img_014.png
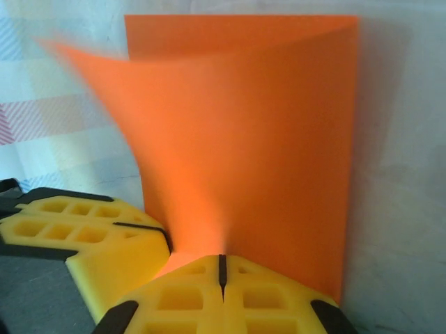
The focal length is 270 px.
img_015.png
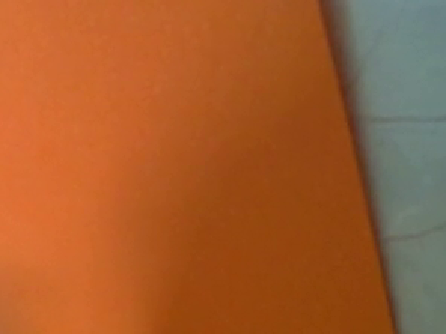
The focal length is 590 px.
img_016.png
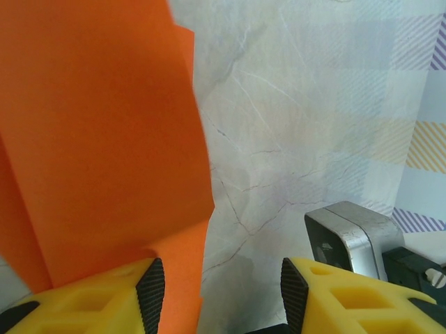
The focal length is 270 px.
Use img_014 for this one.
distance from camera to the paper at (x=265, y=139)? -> 0.066 m.
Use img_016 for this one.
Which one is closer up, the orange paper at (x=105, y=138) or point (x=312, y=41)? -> Going with the orange paper at (x=105, y=138).
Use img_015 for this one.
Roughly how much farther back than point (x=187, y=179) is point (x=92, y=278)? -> Approximately 0.022 m.
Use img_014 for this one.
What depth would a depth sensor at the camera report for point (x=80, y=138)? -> Close to 0.186 m.
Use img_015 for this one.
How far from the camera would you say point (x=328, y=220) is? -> That's 0.055 m.
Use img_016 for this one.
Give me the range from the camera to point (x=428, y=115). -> Approximately 0.474 m.
